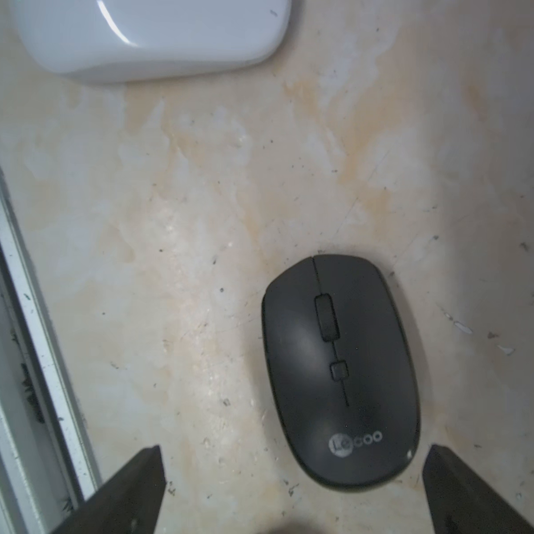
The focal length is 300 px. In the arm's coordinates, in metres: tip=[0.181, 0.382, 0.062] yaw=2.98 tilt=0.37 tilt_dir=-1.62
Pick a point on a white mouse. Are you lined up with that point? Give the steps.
White mouse: at (99, 41)
Going straight down, the gripper lands at: (300, 415)
Error right in the picture ≈ -0.072 m
Error up in the picture ≈ 0.126 m
Picture right, in the arm's axes = (cos(yaw), sin(yaw)) = (cos(2.98), sin(2.98)) = (-0.987, 0.161)
Picture up, in the arm's axes = (-sin(yaw), cos(yaw)) = (-0.161, -0.987)
Move = error right · picture right + error up · picture up = -0.072 · (-0.987, 0.161) + 0.126 · (-0.161, -0.987) = (0.051, -0.136) m
New position = tip + move = (0.181, 0.382) + (0.051, -0.136) = (0.232, 0.246) m
Distance to move = √(0.051² + (-0.136)²) = 0.145 m
Lined up (within 0.02 m)? 0.145 ≥ 0.02, so no
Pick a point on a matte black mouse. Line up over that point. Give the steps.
Matte black mouse: at (339, 362)
Going straight down, the gripper lands at: (300, 415)
Error right in the picture ≈ 0.014 m
Error up in the picture ≈ 0.020 m
Picture right, in the arm's axes = (cos(yaw), sin(yaw)) = (cos(2.98), sin(2.98)) = (-0.987, 0.161)
Picture up, in the arm's axes = (-sin(yaw), cos(yaw)) = (-0.161, -0.987)
Move = error right · picture right + error up · picture up = 0.014 · (-0.987, 0.161) + 0.020 · (-0.161, -0.987) = (-0.017, -0.017) m
New position = tip + move = (0.181, 0.382) + (-0.017, -0.017) = (0.164, 0.365) m
Distance to move = √((-0.017)² + (-0.017)²) = 0.024 m
Lined up already (within 0.02 m)? 0.024 ≥ 0.02, so no
